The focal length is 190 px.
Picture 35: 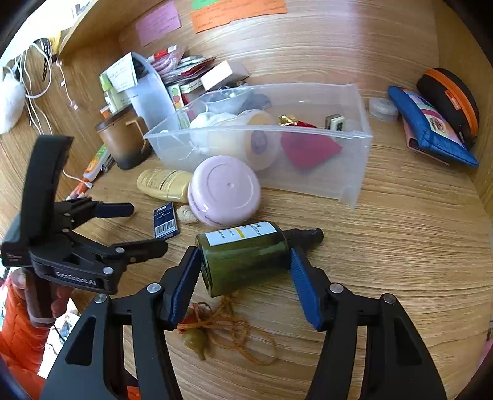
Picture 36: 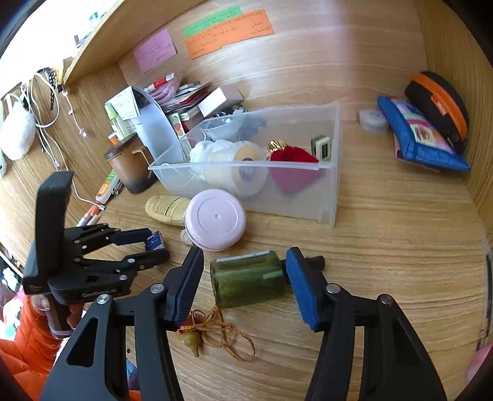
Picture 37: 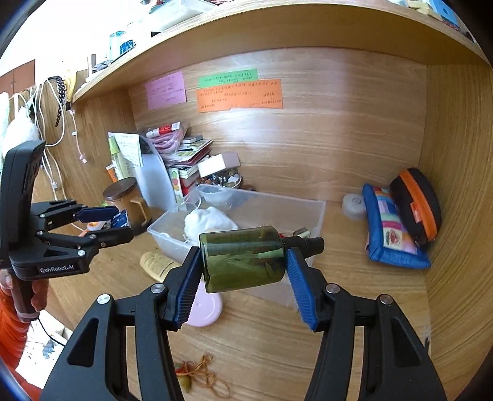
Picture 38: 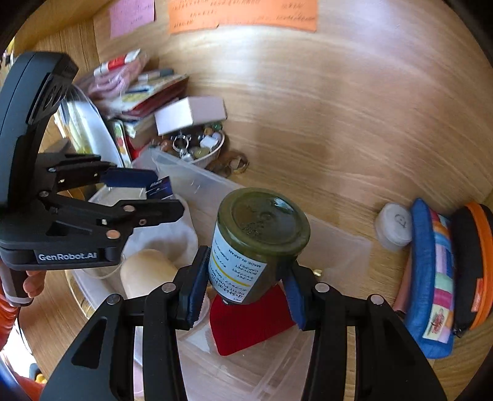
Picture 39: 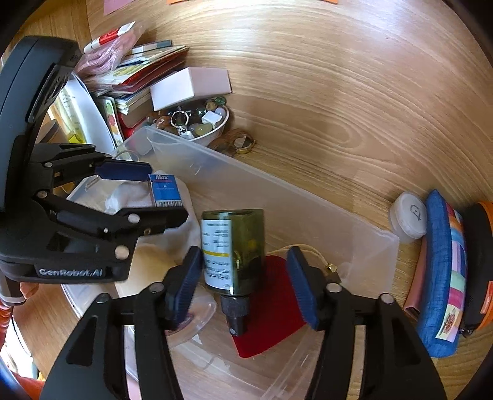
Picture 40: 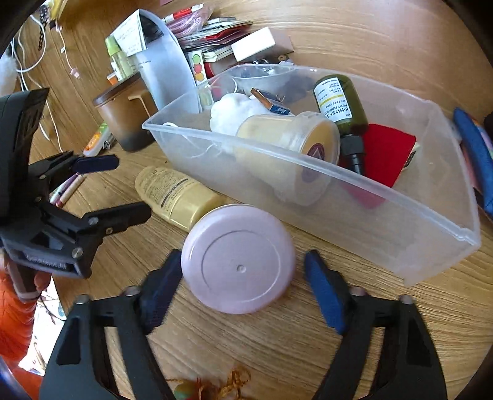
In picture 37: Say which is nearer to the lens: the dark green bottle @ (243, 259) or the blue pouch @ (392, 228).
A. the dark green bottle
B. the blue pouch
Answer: A
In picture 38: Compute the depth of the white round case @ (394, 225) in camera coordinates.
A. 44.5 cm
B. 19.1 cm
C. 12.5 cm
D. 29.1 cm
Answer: B
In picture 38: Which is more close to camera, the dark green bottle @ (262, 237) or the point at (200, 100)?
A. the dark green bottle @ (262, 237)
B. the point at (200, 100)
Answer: A
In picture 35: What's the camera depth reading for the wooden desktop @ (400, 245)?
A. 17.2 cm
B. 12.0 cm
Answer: B
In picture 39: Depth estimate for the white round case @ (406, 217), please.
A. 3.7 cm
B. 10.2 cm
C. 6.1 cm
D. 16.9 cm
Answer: D
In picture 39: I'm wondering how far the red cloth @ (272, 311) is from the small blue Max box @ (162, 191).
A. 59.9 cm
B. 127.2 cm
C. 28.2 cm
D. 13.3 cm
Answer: D
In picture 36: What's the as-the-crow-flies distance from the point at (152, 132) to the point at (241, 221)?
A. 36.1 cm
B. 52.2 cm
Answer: A
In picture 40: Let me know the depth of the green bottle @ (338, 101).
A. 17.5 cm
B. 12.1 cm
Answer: B
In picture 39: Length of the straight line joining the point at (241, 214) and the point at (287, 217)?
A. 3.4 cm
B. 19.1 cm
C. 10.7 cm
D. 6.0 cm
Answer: D
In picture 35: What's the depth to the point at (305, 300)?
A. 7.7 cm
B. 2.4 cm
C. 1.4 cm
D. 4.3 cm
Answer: A
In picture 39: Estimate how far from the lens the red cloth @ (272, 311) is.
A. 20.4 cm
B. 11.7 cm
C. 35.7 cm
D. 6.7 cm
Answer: B
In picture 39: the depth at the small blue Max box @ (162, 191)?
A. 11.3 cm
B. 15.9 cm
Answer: B
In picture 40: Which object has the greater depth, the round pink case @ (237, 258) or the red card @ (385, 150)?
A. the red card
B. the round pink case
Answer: A
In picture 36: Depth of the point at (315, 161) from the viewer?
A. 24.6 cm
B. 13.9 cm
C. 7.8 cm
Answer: A
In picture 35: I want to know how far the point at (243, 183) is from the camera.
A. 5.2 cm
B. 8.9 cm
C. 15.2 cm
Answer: C
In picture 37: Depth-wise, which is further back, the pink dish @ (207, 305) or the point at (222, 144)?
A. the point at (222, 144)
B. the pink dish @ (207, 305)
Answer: A
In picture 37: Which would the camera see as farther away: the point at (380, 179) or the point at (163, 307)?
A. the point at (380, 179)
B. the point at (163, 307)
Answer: A
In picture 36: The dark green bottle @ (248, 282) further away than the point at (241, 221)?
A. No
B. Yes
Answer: A
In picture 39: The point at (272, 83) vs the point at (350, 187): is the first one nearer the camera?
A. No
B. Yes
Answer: B
